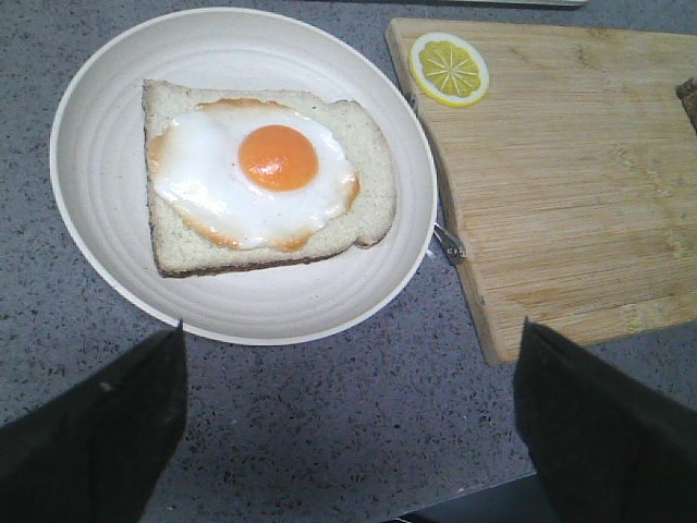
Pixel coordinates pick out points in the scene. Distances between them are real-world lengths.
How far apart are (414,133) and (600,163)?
146mm

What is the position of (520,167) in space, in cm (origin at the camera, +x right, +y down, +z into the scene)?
(11.1, -4.6, 34.8)

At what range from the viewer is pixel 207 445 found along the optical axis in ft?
0.792

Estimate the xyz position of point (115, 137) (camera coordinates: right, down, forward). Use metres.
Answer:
(-0.122, -0.052, 0.281)

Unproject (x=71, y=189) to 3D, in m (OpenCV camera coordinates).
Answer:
(-0.128, -0.022, 0.247)

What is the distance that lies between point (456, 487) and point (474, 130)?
212 mm

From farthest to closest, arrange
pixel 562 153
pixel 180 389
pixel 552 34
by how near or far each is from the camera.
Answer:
1. pixel 552 34
2. pixel 562 153
3. pixel 180 389

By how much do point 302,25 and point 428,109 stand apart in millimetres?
93

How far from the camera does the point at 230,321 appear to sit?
0.255 metres

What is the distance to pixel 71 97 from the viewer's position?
0.850 feet

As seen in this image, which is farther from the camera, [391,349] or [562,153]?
[562,153]

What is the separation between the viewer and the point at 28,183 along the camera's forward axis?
26.4 cm

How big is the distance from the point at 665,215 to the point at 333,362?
0.259 meters

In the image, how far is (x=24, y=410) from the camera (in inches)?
8.88

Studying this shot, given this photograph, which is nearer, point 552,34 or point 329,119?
point 329,119

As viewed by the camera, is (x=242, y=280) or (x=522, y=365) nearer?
(x=522, y=365)

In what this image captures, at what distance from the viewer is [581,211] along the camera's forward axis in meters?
0.350

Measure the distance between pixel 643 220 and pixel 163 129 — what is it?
0.309 metres

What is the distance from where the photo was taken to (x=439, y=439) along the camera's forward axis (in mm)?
275

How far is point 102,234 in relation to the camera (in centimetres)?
25.1

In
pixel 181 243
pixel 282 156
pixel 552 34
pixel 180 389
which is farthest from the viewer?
pixel 552 34

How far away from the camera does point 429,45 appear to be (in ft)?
1.184
